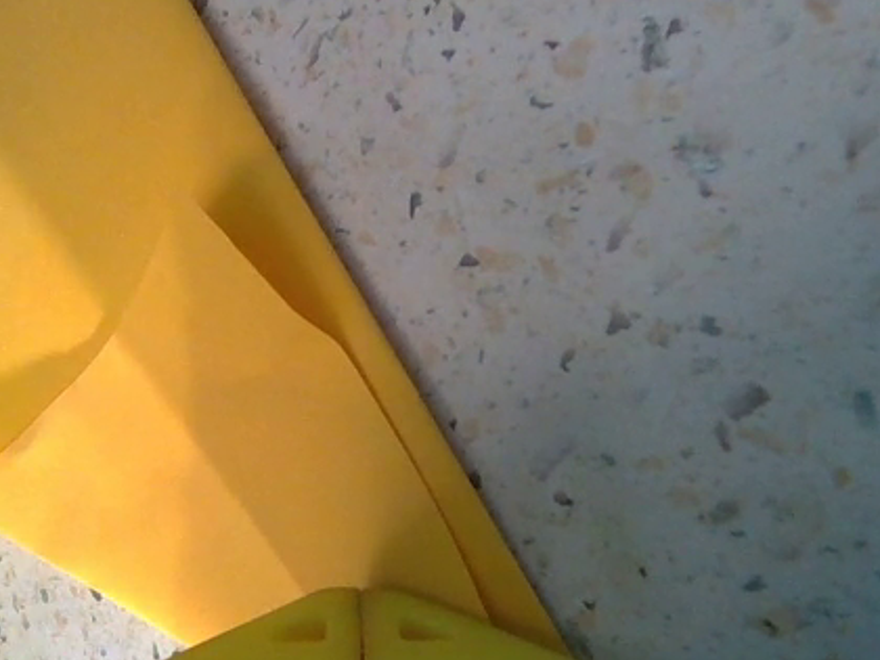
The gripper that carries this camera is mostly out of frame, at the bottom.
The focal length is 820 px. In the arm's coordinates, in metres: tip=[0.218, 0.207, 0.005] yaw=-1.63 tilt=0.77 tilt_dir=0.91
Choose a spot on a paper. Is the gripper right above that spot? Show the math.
Paper: pixel (187, 415)
Spot straight below the gripper: (379, 627)
Offset right in the picture ≈ -0.028 m
Offset up in the picture ≈ 0.022 m
Picture right, in the arm's axes = (cos(yaw), sin(yaw)) = (cos(-1.63), sin(-1.63)) = (-0.059, -0.998)
Picture up, in the arm's axes = (-sin(yaw), cos(yaw)) = (0.998, -0.059)
Move = offset right * picture right + offset up * picture up = -0.028 * (-0.059, -0.998) + 0.022 * (0.998, -0.059) = (0.024, 0.027) m
Target = tip + move = (0.218, 0.207) + (0.024, 0.027) = (0.242, 0.234) m
Distance to move = sqrt(0.024^2 + 0.027^2) = 0.036 m
Lined up (within 0.02 m)? 0.036 >= 0.02, so no
